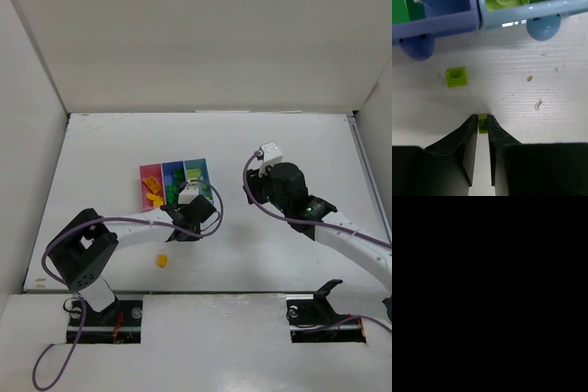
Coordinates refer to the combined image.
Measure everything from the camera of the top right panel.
Prompt: depth of the light blue bin at (539, 9)
Use cm.
Response: 5.4

Prompt: depth of the spot at (450, 139)
Use cm.
Response: 8.6

Prompt: depth of the periwinkle bin at (417, 25)
Use cm.
Response: 5.3

Prompt: depth of the tiny lime lego at (483, 123)
Use cm.
Response: 14.6

Prompt: depth of the spot at (401, 83)
Use cm.
Response: 13.4

Prompt: depth of the spot at (546, 117)
Use cm.
Response: 15.6

Prompt: Let me know the depth of the spot at (427, 110). Use cm.
Response: 14.4

Prompt: Say the depth of the spot at (462, 159). Use cm.
Response: 7.3

